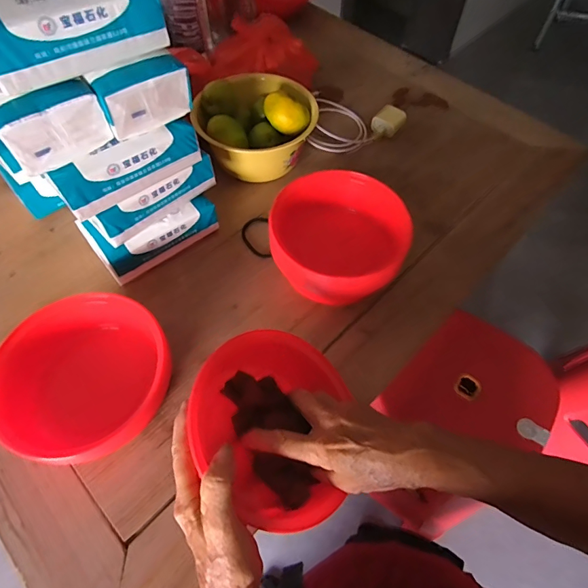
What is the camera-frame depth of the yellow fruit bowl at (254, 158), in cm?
62.0
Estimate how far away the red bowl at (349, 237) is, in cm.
51.0
